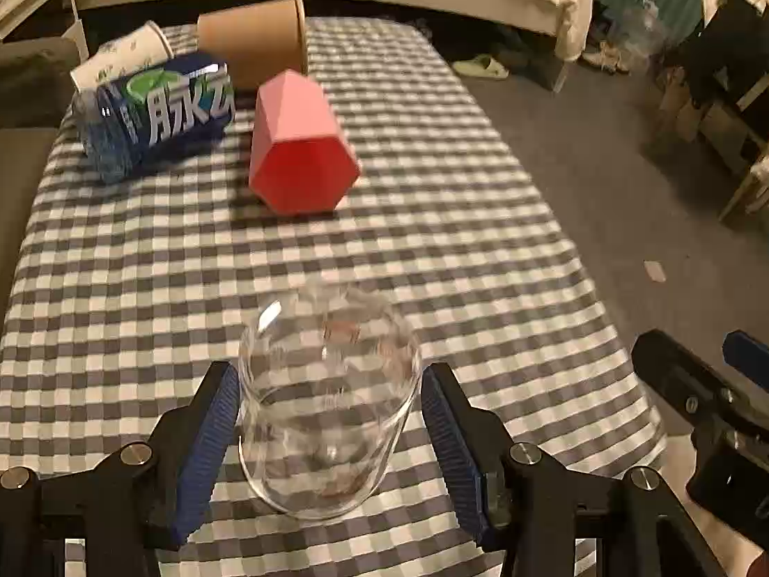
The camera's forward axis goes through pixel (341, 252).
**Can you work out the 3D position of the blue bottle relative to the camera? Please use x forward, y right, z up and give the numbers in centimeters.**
(25.5, -11.4, 9.9)

